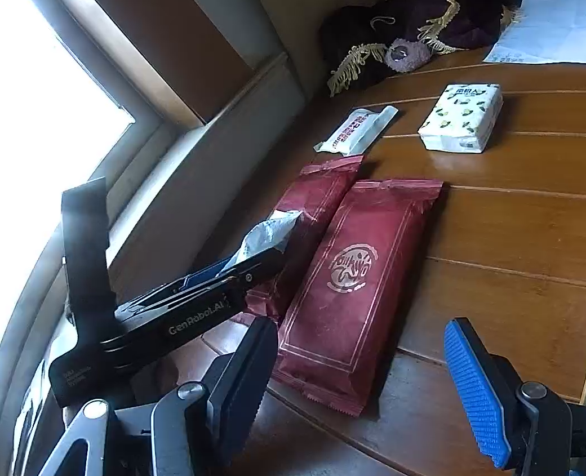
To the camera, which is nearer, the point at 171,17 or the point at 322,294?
the point at 322,294

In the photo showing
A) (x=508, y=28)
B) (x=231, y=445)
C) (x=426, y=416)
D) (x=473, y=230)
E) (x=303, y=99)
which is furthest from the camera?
(x=303, y=99)

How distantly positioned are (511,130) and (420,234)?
0.398 ft

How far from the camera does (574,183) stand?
169 mm

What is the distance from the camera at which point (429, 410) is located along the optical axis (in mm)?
157

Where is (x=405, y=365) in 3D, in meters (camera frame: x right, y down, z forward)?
(0.062, 0.074, 0.182)

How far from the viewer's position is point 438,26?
0.349 meters

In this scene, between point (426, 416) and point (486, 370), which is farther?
point (426, 416)

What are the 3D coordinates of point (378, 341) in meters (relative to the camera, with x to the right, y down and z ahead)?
(0.048, 0.060, 0.190)

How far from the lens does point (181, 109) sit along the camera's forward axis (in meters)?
0.407

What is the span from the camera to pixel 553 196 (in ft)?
0.576

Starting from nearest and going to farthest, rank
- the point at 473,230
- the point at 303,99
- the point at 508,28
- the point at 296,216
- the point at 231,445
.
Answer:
the point at 231,445
the point at 473,230
the point at 296,216
the point at 508,28
the point at 303,99

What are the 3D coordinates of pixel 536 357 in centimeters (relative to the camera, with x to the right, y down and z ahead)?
(11.9, 6.2, 13.5)

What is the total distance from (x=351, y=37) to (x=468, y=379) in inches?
17.35

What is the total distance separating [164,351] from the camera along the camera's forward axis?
0.529 feet

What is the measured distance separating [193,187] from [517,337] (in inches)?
14.15

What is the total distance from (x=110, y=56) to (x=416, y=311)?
19.13 inches

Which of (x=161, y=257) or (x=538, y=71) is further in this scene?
(x=161, y=257)

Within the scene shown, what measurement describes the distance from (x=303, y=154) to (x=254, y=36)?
0.192 m

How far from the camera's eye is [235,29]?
0.405 metres

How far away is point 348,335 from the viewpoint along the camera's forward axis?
197mm

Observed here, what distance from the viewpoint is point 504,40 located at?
307 millimetres

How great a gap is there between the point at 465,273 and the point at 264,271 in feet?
0.425
